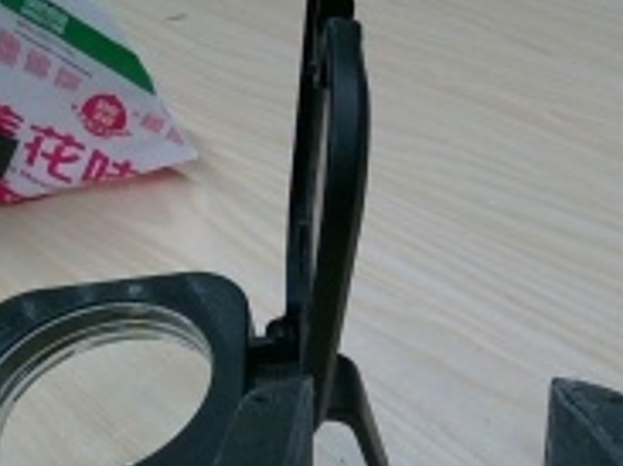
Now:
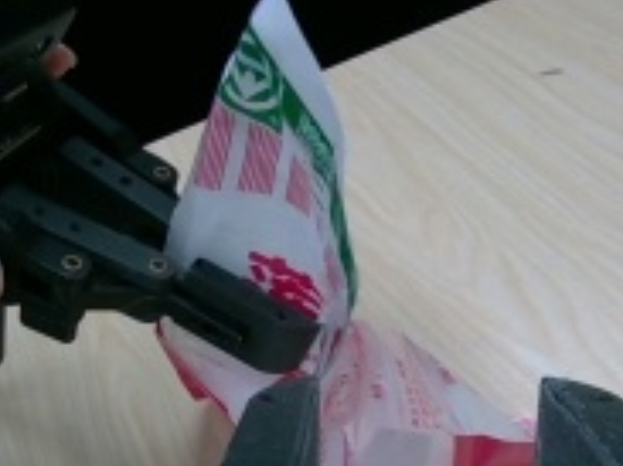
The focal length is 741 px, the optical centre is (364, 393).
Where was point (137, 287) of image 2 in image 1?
moved
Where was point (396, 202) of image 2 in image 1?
hidden
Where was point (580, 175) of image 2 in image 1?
[195, 92]
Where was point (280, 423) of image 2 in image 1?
on the gripper
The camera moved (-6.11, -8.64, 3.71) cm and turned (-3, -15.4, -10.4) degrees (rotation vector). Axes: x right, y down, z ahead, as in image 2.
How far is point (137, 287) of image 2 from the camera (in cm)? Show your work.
In image 1: it moved, so can't triangulate
Depth ≈ 20.2 cm
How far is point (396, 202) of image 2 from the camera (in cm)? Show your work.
In image 1: hidden, so can't triangulate
Depth ≈ 39.5 cm
